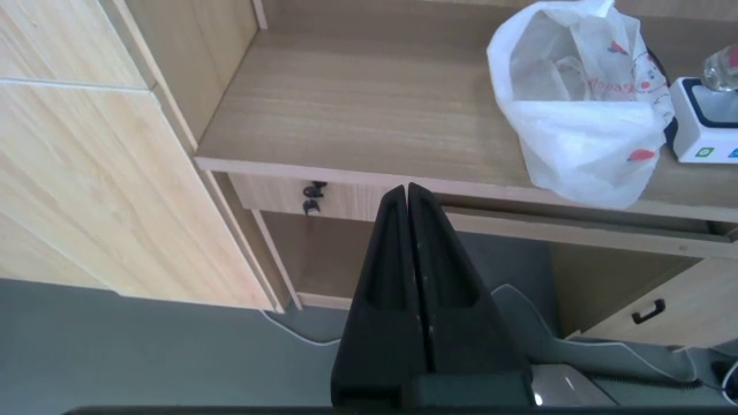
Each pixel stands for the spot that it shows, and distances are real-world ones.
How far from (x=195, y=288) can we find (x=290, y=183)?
20.04 inches

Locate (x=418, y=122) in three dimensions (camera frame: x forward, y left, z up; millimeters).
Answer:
(526, -70, 126)

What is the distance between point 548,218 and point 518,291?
611 millimetres

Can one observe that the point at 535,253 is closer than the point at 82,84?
No

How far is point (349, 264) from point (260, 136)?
0.568m

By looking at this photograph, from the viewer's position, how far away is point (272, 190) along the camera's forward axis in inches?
21.59

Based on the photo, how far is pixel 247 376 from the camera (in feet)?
3.150

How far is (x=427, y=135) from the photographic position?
0.512 m

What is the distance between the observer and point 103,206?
0.606 metres

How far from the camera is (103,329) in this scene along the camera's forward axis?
102.5 centimetres

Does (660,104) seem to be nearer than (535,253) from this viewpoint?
Yes

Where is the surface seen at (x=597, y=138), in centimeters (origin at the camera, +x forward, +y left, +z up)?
(40.4, -24.8, 8.1)

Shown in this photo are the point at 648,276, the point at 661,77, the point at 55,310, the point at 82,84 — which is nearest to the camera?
the point at 82,84

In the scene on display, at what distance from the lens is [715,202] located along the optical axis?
0.461 metres

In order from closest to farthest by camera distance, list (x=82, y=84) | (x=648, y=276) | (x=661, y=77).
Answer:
(x=82, y=84) < (x=661, y=77) < (x=648, y=276)

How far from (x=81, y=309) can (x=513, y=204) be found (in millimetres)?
1175

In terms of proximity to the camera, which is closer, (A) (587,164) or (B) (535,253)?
(A) (587,164)

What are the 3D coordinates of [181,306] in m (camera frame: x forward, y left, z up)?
(1.069, 0.530, -0.263)

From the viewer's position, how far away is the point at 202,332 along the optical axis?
1.024m

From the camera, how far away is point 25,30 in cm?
35.5

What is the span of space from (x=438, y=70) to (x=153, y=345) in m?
0.984

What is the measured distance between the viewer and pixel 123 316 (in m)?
1.047

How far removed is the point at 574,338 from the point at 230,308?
0.948 m
